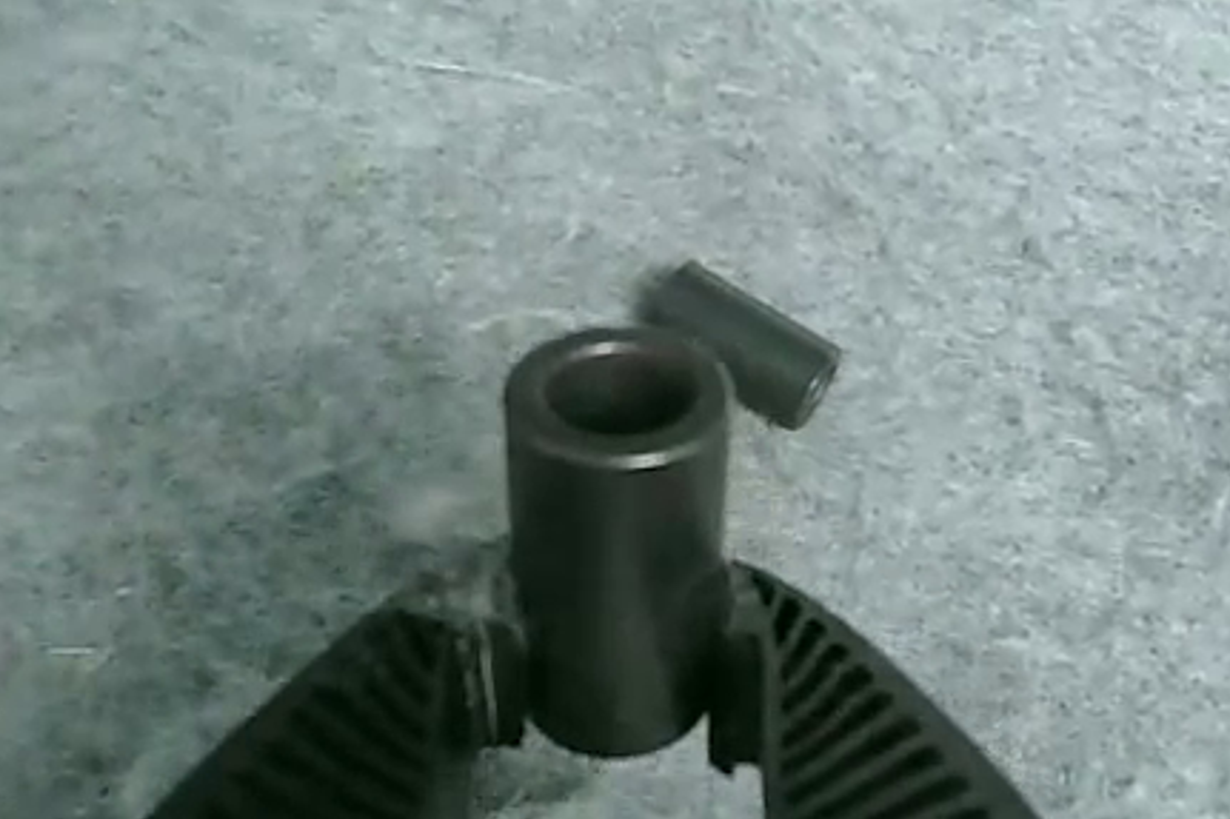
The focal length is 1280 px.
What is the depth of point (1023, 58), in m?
0.323
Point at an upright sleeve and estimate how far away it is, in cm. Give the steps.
Position in the image: (615, 483)
Edge pixels: (509, 540), (723, 540)
Apparent span = 723 − 509 = 214 px
True span ≈ 1.7 cm
Depth = focal length × true span / apparent span = 1280 × 1.7 / 214 = 10.2 cm
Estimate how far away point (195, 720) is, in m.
0.192
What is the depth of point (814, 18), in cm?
31.8
